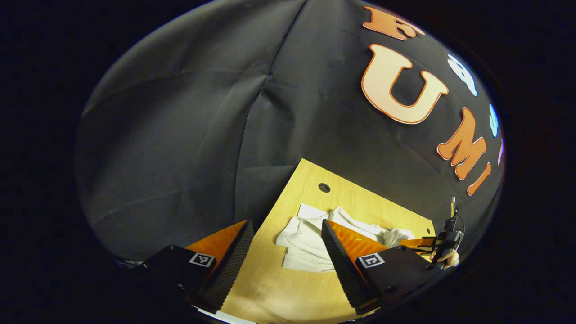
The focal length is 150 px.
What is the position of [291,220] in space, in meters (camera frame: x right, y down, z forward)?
(0.010, 0.174, 0.376)

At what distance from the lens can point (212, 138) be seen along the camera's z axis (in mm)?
383

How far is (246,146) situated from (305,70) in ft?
1.20

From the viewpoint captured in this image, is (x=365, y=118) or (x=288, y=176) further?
(x=288, y=176)

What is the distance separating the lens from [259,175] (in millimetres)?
600

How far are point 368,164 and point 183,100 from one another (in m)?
0.72

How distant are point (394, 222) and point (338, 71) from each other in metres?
0.79

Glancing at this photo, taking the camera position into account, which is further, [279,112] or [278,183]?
[278,183]

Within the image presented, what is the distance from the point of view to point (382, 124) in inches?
17.31

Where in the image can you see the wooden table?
(288, 288)

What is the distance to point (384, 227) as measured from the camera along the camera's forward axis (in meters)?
0.47

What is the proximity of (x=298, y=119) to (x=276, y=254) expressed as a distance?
0.49 metres

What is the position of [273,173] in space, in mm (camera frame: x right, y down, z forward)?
(-65, 42, 623)

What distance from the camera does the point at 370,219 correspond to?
0.49 m

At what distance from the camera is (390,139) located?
46.0 centimetres

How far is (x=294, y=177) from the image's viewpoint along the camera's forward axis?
1.802 feet

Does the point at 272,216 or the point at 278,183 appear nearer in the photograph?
the point at 272,216

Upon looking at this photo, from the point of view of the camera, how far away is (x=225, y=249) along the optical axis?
0.08 m

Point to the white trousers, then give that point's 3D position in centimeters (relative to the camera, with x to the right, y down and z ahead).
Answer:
[306,245], at (4.7, 23.4, 31.6)
